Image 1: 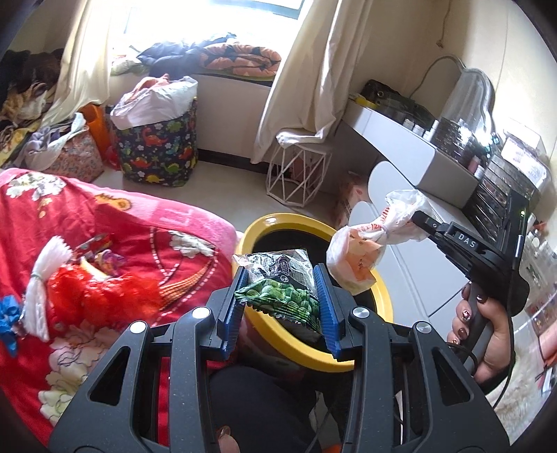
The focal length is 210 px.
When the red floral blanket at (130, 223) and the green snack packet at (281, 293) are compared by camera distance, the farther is the red floral blanket.
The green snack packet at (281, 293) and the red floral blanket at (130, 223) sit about 294 mm from each other.
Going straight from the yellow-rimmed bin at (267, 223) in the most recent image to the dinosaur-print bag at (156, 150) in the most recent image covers 959 mm.
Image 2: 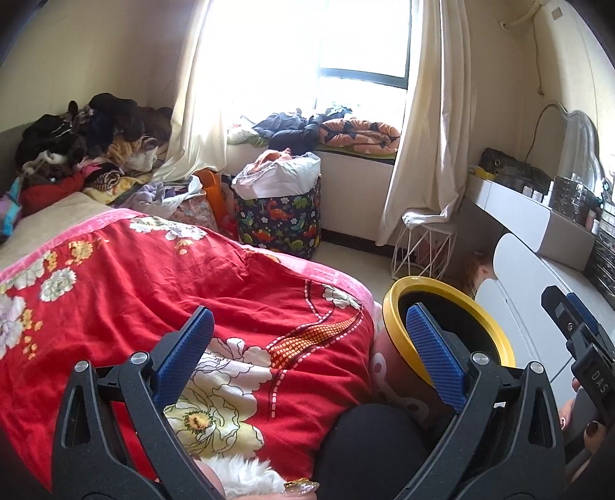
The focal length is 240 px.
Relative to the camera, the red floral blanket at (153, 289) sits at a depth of 313 mm.
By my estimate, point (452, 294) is 400 mm from the camera.
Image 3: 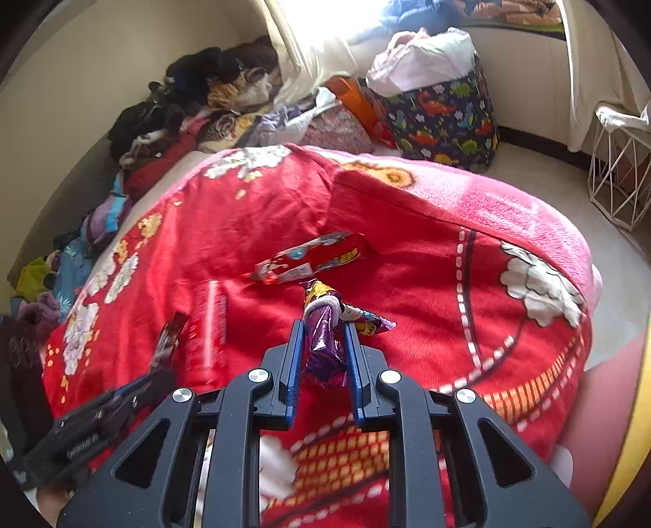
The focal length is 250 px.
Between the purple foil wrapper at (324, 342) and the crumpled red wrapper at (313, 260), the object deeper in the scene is the crumpled red wrapper.
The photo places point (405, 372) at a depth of 115 mm.
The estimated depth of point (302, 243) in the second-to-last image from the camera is 1365 mm.
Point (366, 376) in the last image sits 76 mm from the camera.
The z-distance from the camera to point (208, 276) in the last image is 222 mm.
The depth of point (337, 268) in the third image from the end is 202 mm.
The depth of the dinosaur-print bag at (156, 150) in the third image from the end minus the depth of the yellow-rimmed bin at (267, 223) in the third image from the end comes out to 624 mm.
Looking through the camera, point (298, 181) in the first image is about 1414 mm away.
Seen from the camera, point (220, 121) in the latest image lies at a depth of 1243 mm.
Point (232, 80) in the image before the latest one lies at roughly 1602 mm from the camera.
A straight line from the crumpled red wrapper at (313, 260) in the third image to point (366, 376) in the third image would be 113 mm long.
